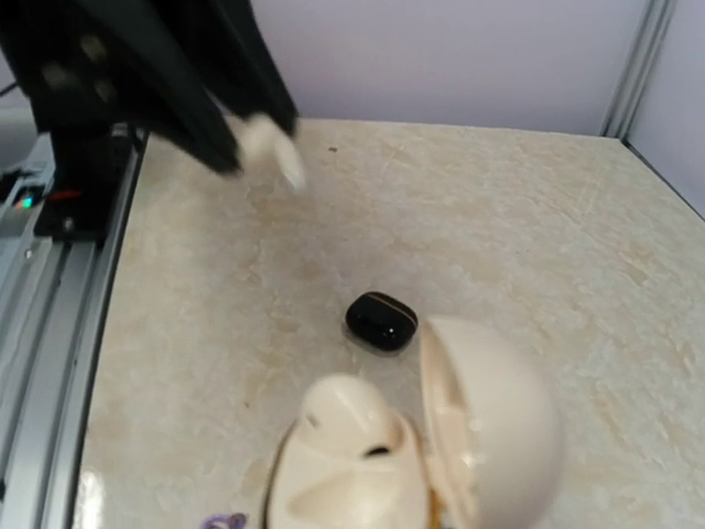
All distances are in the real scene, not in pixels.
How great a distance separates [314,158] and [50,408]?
414 mm

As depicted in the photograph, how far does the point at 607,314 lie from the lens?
496 millimetres

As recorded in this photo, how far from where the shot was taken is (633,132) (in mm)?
868

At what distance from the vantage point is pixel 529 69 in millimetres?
804

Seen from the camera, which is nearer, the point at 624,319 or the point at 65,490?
the point at 65,490

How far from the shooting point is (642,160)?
0.83m

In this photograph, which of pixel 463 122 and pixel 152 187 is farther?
pixel 463 122

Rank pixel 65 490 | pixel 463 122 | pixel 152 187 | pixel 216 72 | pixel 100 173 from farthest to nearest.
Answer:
1. pixel 463 122
2. pixel 152 187
3. pixel 100 173
4. pixel 65 490
5. pixel 216 72

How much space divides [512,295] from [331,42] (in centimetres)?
43.2

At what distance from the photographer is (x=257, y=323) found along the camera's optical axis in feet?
1.43

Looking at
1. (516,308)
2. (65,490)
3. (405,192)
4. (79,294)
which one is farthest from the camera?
(405,192)

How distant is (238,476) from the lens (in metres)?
0.33

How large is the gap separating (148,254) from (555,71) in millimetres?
665

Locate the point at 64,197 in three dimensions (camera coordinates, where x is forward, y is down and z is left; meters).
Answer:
(0.513, -0.066, 0.276)

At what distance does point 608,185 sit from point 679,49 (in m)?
0.27

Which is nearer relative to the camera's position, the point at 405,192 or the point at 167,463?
the point at 167,463

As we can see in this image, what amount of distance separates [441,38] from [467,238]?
344 mm

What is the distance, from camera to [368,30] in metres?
0.72

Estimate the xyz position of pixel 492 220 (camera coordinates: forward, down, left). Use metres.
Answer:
(0.597, -0.048, -0.158)

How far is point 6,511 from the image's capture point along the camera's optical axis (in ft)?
0.94

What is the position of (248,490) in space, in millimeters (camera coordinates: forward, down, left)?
(324, 137, 60)

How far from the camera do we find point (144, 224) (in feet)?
1.70

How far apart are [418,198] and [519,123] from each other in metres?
0.35
